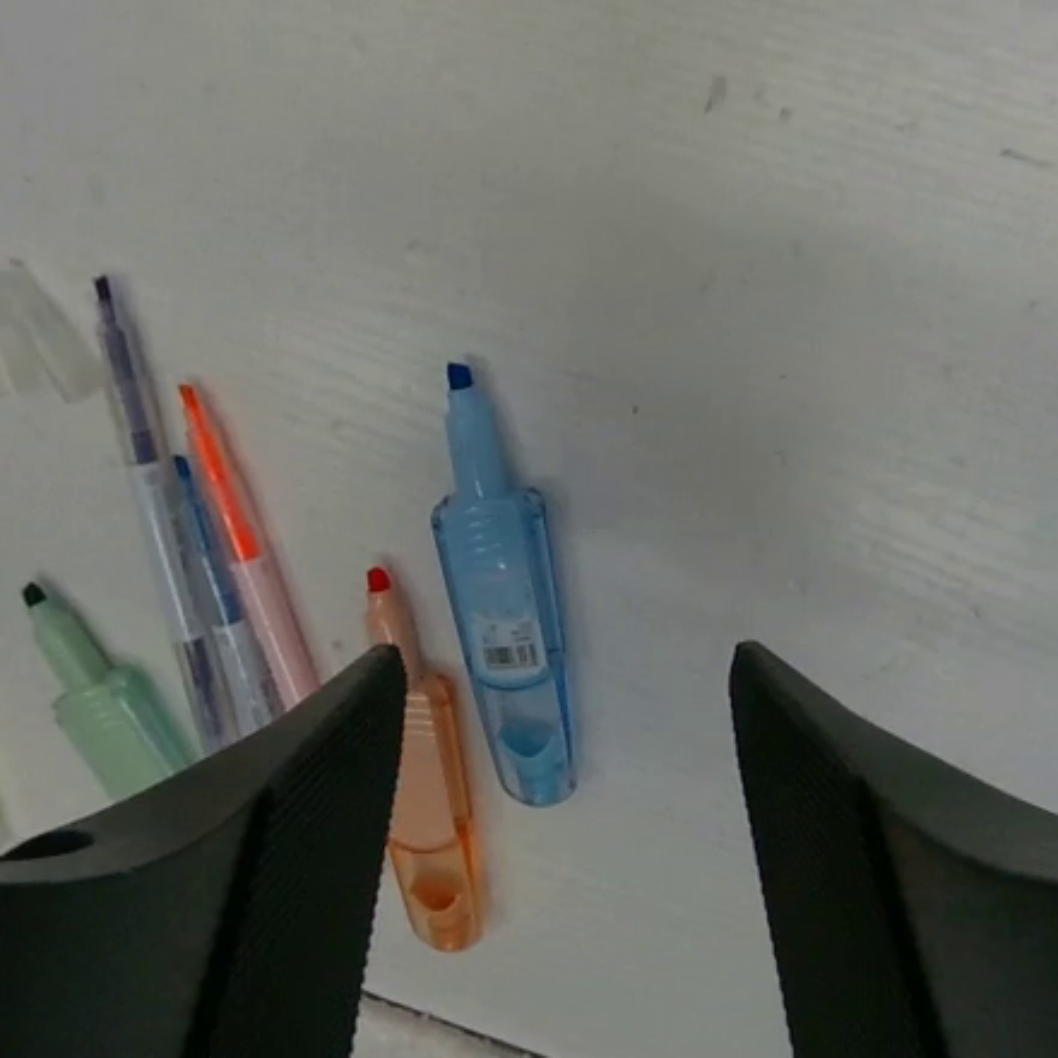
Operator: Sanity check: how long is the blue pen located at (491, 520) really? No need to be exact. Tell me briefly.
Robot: Maybe 11 cm.
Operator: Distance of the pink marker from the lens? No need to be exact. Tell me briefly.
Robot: I'd say 24 cm.
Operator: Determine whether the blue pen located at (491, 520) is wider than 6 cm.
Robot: No.
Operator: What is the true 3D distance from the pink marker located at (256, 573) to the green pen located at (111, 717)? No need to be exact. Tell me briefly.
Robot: The distance is about 6 cm.
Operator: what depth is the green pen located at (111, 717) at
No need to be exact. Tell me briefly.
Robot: About 26 cm.
